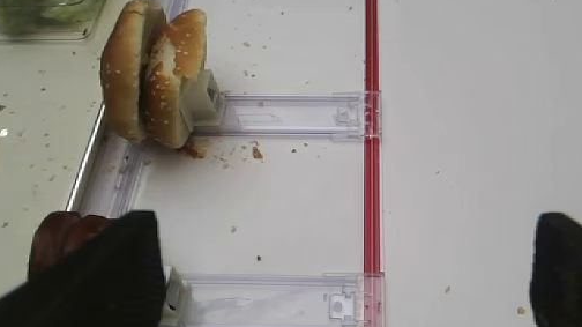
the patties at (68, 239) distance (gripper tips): 217 mm
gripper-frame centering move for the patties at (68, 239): 138 mm to the left, then 94 mm down
